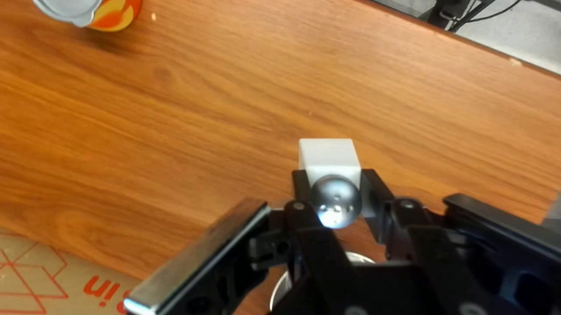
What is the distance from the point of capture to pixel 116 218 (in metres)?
0.341

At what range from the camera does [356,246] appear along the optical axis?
330 mm

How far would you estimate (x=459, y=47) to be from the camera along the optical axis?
11.15 inches

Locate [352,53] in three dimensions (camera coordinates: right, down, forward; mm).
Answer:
(64, -95, 291)

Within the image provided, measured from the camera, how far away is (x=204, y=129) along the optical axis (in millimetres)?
314

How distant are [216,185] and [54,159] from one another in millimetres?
171

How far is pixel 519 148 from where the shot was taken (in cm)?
29.8

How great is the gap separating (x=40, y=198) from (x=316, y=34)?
1.086 ft

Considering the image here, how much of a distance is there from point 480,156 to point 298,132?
0.172m

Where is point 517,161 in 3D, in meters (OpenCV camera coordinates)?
(0.220, 0.003, 0.300)

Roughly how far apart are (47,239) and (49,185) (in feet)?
0.207

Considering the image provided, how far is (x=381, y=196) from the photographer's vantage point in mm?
136

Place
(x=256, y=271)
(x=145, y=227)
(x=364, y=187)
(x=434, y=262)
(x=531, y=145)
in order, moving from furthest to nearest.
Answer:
(x=145, y=227)
(x=531, y=145)
(x=364, y=187)
(x=256, y=271)
(x=434, y=262)

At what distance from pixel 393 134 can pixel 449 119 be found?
0.168 ft

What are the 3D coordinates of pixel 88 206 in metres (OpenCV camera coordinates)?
(-0.205, 0.050, 0.341)

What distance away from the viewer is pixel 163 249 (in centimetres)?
34.5

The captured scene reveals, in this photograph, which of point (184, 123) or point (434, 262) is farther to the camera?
point (184, 123)

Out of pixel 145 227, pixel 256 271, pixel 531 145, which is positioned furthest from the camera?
pixel 145 227

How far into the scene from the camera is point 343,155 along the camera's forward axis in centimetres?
17.5

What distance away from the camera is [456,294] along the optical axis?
0.073 metres

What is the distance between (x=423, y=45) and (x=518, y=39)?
2.972ft

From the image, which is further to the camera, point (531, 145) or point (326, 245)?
point (531, 145)
